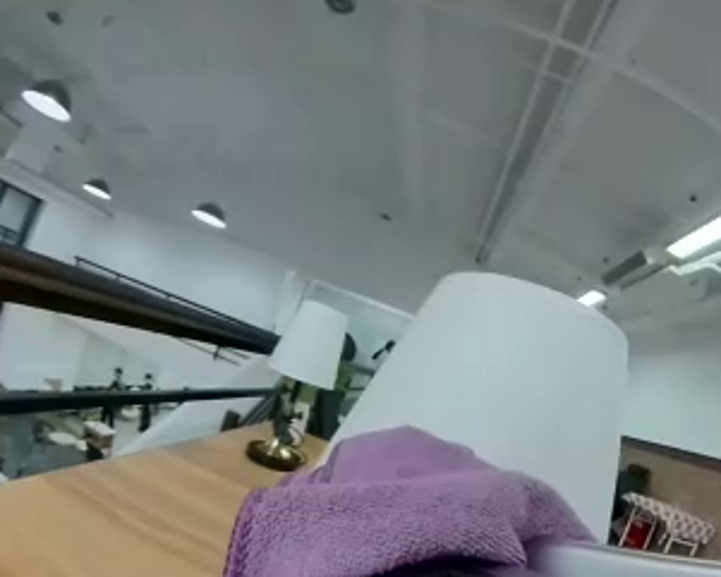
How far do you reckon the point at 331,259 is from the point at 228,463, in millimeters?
6067 millimeters
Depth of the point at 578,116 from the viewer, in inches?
99 inches
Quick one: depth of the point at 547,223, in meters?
4.26 meters
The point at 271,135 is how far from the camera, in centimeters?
542 centimeters
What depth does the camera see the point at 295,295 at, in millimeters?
7099 millimeters
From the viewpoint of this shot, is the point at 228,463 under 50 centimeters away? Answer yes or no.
No
